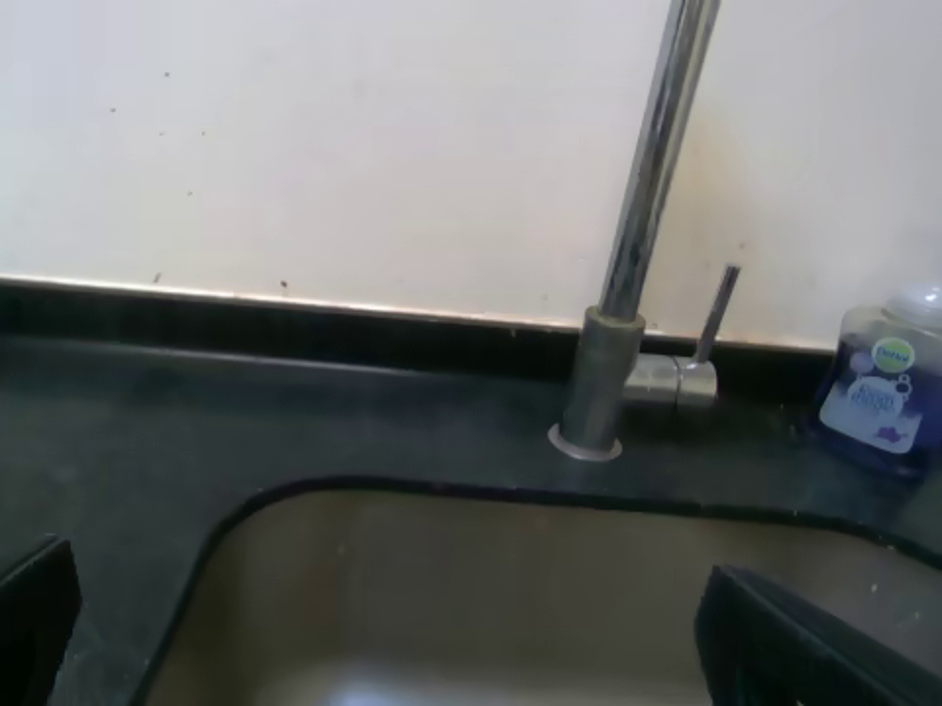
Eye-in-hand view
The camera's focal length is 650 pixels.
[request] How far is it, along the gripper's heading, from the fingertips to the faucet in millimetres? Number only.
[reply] 278
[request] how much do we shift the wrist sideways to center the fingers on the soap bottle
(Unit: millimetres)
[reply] right: 322
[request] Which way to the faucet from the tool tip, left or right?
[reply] right
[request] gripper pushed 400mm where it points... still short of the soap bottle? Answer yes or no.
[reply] no
